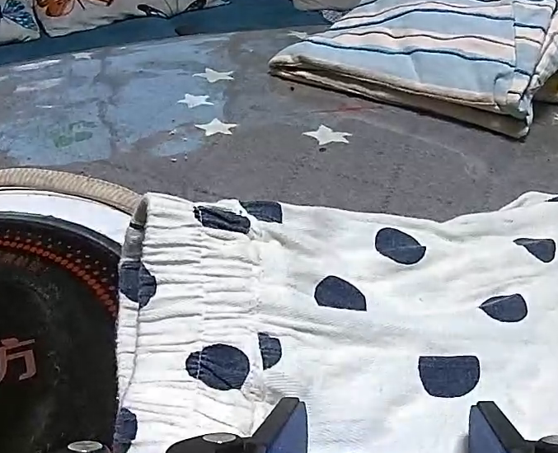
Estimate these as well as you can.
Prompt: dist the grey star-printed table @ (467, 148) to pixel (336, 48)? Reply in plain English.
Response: Close to 14.1 cm.

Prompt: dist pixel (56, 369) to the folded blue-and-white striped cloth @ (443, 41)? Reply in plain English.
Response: Close to 35.8 cm.

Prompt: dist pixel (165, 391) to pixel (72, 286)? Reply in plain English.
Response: Close to 12.6 cm.

